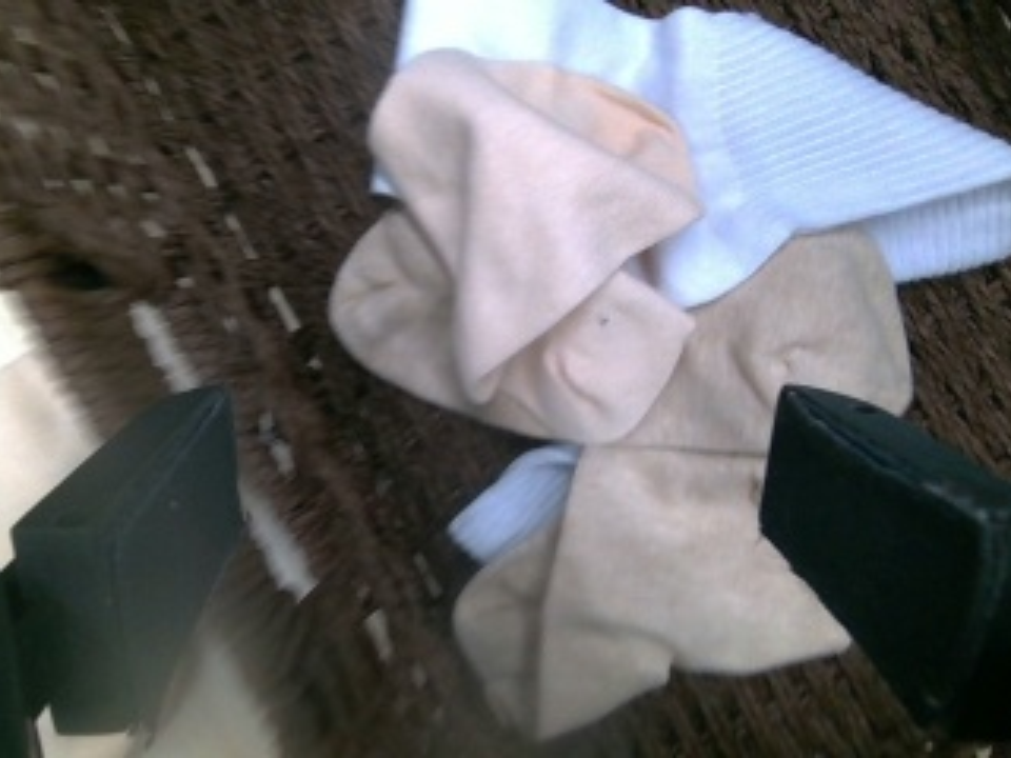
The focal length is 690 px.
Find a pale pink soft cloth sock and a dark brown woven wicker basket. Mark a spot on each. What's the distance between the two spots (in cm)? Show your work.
Pale pink soft cloth sock: at (491, 307), depth: about 17.3 cm
Dark brown woven wicker basket: at (140, 131), depth: about 17.6 cm
Gap across the image: about 10.1 cm
Depth gap = 17.6 - 17.3 = 0.3 cm
Total distance = sqrt(gap across the image^2 + depth gap^2) = sqrt(10.1^2 + 0.3^2) = 10.1 cm
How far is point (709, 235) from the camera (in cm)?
19.4
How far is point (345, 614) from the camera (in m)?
0.153
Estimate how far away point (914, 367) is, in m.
0.215
